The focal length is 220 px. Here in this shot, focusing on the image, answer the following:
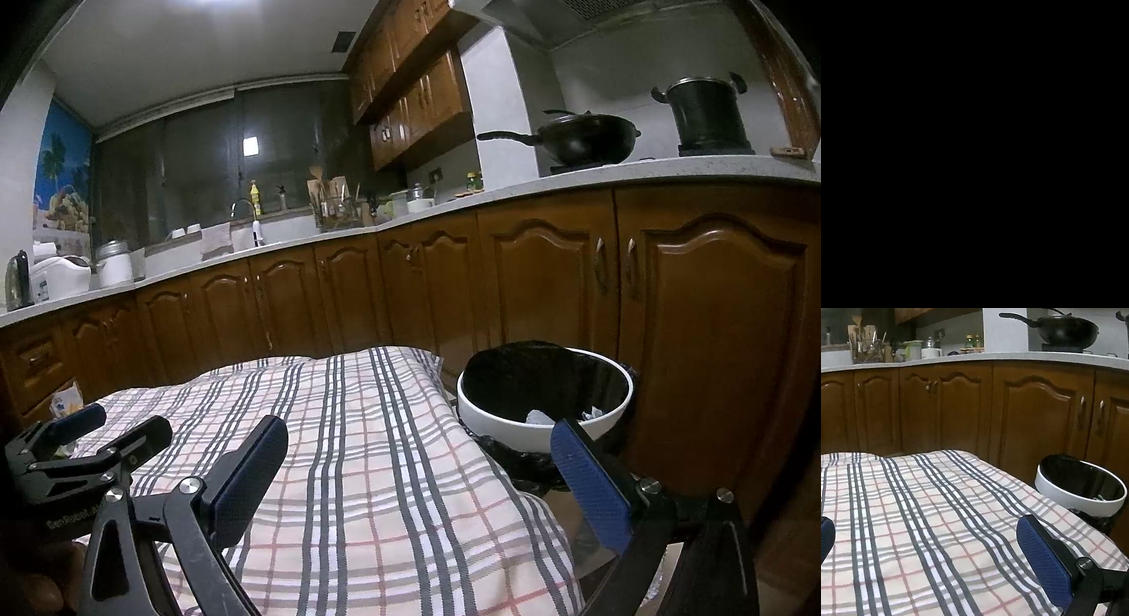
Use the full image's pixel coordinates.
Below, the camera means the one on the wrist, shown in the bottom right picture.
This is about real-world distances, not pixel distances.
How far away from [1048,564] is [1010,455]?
2.915ft

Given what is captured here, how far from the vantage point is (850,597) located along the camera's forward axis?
16.2 centimetres

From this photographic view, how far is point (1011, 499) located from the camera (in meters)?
0.368

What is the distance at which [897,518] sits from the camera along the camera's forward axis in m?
0.301

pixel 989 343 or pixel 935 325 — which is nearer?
pixel 989 343

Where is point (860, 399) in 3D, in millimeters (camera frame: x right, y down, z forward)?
(-787, -444, 1342)

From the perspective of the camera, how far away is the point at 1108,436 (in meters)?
0.630

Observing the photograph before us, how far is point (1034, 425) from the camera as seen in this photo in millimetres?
832

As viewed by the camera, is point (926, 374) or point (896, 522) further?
point (926, 374)

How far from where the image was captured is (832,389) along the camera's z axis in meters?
1.180

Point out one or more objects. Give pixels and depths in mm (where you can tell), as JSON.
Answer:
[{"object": "white trash bin", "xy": [1081, 494]}, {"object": "black wok", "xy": [1064, 330], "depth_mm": 800}, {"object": "white counter", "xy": [1042, 356], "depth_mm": 701}, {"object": "checked tablecloth", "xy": [917, 522], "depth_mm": 298}]

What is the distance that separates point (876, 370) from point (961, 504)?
1409 millimetres

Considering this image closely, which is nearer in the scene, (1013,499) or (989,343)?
(1013,499)

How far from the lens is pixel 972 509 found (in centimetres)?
33.8

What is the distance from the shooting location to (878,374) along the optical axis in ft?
4.531

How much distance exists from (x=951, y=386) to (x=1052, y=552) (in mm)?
1136

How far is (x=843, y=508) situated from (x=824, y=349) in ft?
6.033

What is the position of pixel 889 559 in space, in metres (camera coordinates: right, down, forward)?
(-0.093, 0.115, 0.223)
